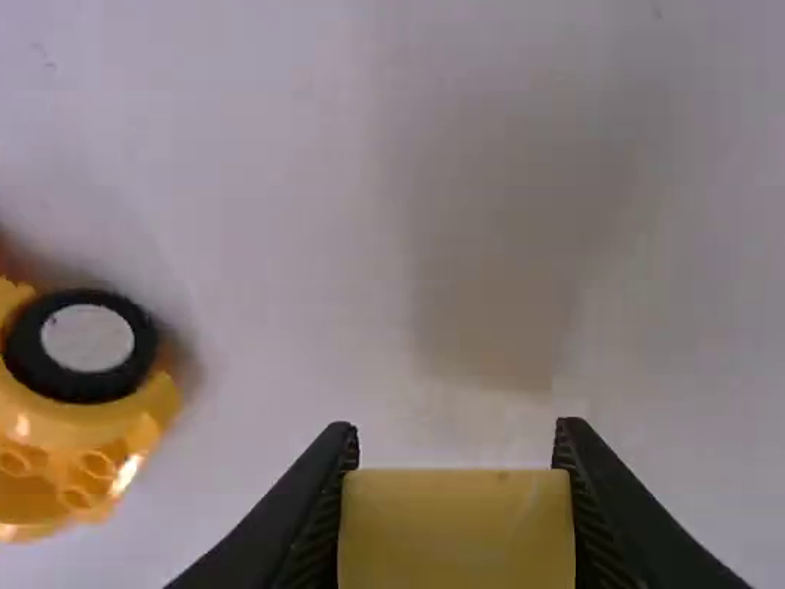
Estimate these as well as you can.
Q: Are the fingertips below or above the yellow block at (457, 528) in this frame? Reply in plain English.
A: The fingertips appear above the yellow block at (457, 528) in the frame.
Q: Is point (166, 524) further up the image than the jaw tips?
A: No.
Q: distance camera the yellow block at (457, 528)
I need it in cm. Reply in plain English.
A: Close to 7.6 cm.
